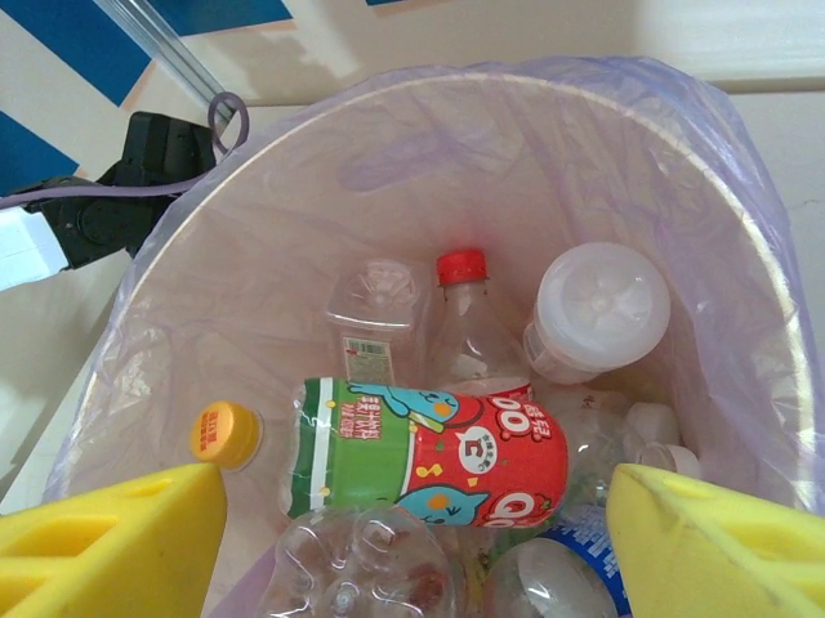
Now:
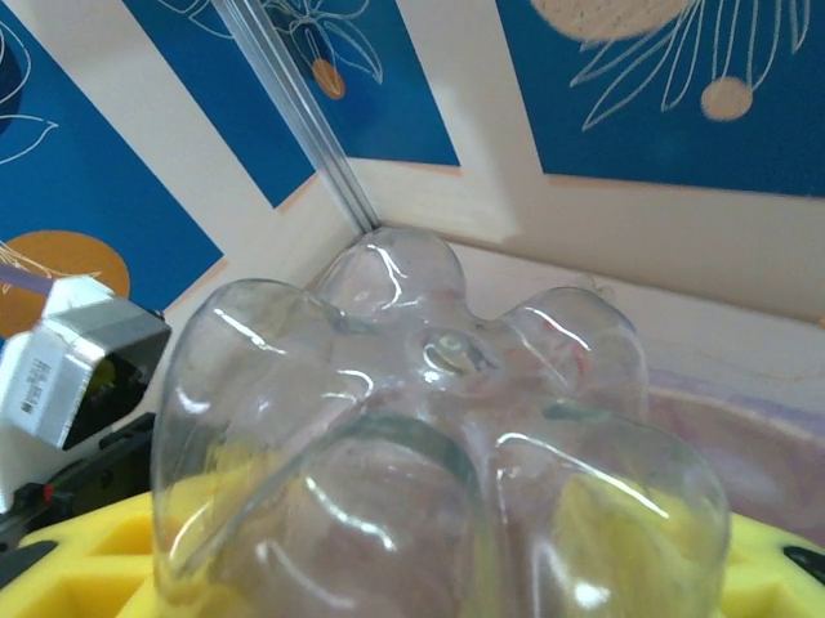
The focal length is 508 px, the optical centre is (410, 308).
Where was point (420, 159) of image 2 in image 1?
[251, 19]
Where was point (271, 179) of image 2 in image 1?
[103, 74]
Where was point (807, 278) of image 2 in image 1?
[600, 52]
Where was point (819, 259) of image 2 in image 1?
[603, 31]
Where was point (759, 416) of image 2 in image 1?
[461, 75]
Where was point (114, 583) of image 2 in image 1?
on the gripper
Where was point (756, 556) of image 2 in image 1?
on the gripper
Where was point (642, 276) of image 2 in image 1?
hidden
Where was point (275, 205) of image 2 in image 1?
[119, 103]
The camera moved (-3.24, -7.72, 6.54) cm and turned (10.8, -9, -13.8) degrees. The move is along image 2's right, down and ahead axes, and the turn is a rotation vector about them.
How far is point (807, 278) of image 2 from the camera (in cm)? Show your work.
In image 1: (600, 52)
Lens distortion: small
Corrected for the turn = (600, 52) rotated by (-10.8, 9, 13.8) degrees = (727, 208)
Disparity in x = 727 - 807 = -80 px
Pixels from centre = 727 - 410 = 317 px
Depth = (focal length * move right - pixels from centre * move ahead) / disparity = (508 * (-3.24) - 317 * 6.54) / (-80) = (-1645.92 - 2073.18) / (-80) = -3719.1 / (-80) = 46.5 cm
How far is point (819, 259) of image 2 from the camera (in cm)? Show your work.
In image 1: (603, 31)
Lens distortion: small
Corrected for the turn = (603, 31) rotated by (-10.8, 9, 13.8) degrees = (733, 189)
Disparity in x = 733 - 819 = -86 px
Pixels from centre = 733 - 410 = 323 px
Depth = (focal length * move right - pixels from centre * move ahead) / disparity = (508 * (-3.24) - 323 * 6.54) / (-86) = (-1645.92 - 2112.42) / (-86) = -3758.34 / (-86) = 43.7 cm
